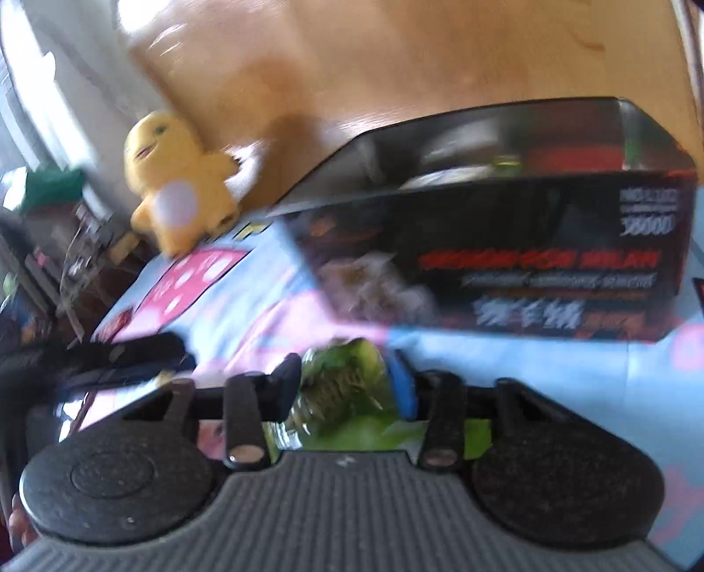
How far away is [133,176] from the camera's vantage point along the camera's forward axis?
37.6 cm

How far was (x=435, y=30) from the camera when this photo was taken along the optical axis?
0.238 meters

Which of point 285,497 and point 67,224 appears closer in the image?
point 285,497

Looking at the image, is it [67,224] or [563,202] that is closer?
[563,202]

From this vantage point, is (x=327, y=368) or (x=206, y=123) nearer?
(x=327, y=368)

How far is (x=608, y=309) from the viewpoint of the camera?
107 mm

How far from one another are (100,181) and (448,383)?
836 millimetres

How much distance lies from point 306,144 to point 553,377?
0.404m

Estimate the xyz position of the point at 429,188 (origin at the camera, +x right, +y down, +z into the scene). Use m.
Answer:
(0.033, -0.036, 0.120)

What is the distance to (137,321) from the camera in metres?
0.370

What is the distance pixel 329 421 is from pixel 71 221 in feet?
2.697

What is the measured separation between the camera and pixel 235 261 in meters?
0.358

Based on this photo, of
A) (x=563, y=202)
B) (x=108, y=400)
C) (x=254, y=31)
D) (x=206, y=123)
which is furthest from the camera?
(x=206, y=123)

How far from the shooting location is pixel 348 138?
38.4 centimetres

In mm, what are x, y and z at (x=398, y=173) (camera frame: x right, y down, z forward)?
(43, -84, 242)

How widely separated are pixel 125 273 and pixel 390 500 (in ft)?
2.437

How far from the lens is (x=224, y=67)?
1.274 feet

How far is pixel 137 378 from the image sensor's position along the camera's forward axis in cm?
14.2

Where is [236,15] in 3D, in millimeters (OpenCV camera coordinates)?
(-142, -352, 308)

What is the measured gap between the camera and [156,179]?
0.385m

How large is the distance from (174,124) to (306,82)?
19.3 cm

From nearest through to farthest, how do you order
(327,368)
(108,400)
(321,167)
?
(327,368) → (321,167) → (108,400)

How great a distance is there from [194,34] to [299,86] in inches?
8.19
